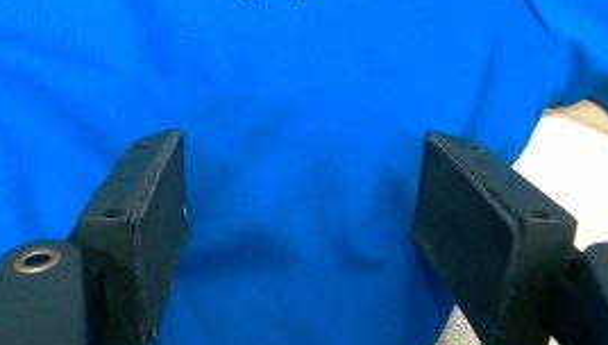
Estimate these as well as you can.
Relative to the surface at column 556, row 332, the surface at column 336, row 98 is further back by 0.064 meters.
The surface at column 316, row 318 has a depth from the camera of 0.108 meters.
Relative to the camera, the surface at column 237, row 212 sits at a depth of 0.115 meters.
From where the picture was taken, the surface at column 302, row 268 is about 0.113 meters away.
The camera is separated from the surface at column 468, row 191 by 0.086 meters.
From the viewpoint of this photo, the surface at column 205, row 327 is 0.104 meters away.
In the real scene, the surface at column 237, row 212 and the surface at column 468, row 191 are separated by 0.053 meters, point to point.
